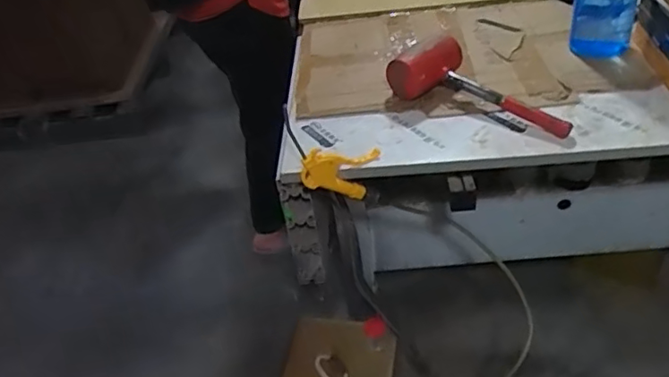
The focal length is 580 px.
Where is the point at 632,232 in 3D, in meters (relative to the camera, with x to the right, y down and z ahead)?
(0.729, 0.107, 1.418)

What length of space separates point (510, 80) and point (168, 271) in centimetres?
162.1

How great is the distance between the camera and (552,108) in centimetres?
95.9

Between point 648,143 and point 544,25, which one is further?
point 544,25

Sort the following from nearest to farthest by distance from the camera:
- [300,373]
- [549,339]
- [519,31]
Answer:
[519,31], [300,373], [549,339]

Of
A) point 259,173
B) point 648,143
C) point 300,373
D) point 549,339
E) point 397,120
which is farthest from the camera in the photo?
point 259,173

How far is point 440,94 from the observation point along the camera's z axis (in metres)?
1.039

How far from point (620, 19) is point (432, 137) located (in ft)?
1.409

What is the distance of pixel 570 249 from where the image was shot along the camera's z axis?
1.449m

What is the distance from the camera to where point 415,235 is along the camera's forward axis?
1.416m

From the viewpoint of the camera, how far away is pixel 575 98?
976 millimetres

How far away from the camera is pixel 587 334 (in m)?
1.725

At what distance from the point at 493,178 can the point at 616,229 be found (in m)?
0.365

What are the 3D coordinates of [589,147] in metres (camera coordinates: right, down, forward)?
(0.382, -0.062, 0.865)

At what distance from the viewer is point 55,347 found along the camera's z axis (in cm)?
211.4

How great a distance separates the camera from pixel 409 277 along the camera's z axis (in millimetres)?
2025

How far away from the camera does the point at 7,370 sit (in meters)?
2.057

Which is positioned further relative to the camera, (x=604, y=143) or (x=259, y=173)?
(x=259, y=173)

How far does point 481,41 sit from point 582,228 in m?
0.548

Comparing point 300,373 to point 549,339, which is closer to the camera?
point 300,373

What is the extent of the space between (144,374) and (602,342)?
4.702 ft

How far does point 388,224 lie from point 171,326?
1051 mm

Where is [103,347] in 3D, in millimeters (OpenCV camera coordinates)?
(-811, 559, 2072)
